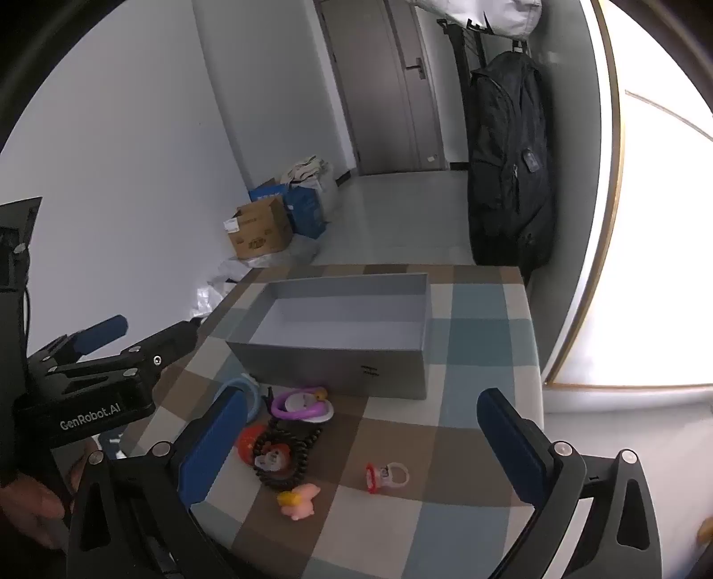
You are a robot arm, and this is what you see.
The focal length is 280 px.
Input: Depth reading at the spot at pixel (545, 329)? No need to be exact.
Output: 458 millimeters
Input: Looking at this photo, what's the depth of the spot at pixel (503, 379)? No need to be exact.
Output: 213 millimeters
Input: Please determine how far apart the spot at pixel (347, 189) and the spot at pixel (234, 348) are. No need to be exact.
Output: 2191 millimeters
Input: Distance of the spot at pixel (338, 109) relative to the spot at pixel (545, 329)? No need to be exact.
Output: 2495 millimeters
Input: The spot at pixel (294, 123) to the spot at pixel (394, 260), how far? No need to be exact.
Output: 1326 millimeters
